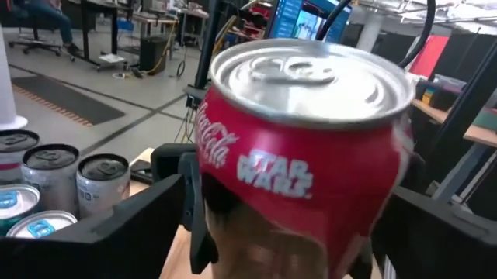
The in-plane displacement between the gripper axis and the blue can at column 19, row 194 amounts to 0.252 meters to the left and 0.085 meters down.
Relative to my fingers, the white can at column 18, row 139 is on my left.
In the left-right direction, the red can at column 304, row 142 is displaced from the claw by 0.004 meters to the right.
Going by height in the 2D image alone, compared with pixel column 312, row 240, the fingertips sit higher.
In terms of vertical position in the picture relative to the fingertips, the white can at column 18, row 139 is further up.
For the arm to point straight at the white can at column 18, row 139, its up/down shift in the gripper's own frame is 0.046 meters down.
